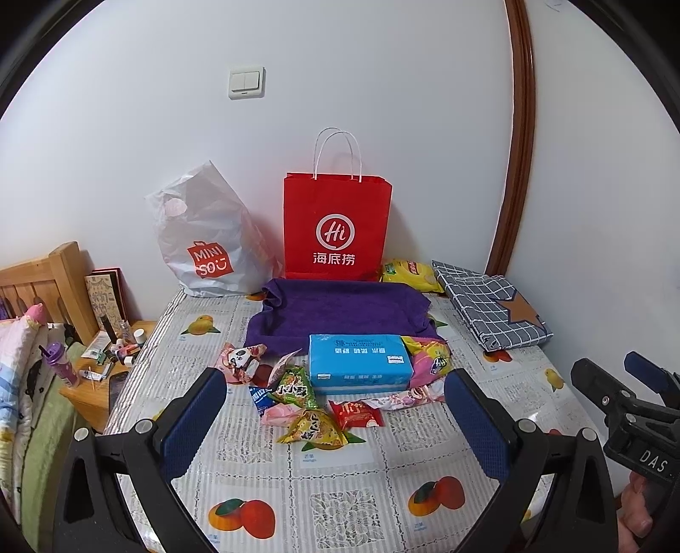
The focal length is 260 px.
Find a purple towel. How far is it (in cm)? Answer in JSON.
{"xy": [298, 309], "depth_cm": 57.4}
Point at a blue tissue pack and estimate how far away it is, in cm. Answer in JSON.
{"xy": [345, 363], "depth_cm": 37.6}
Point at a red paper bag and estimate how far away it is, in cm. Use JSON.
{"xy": [334, 215], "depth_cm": 54.8}
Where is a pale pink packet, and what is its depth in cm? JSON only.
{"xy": [279, 415], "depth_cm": 29.6}
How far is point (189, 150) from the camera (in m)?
0.522
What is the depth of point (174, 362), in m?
0.407
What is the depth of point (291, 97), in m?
0.496
